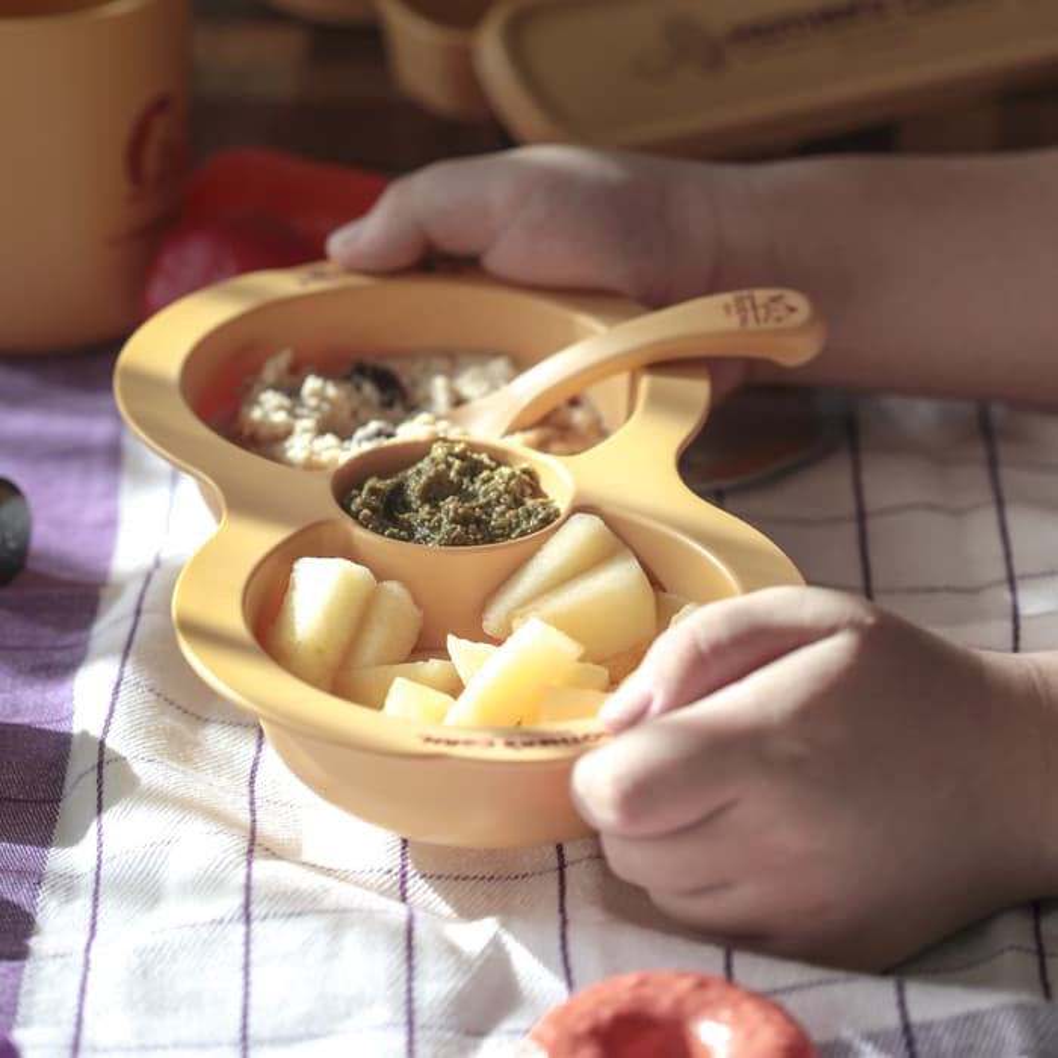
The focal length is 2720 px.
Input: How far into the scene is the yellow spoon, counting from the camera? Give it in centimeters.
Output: 72.6 centimetres.
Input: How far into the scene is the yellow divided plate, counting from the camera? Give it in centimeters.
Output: 66.4 centimetres.
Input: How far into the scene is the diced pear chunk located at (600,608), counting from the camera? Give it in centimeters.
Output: 63.7 centimetres.
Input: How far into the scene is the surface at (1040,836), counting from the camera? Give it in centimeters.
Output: 61.6 centimetres.
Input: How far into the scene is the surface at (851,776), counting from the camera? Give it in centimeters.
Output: 58.4 centimetres.
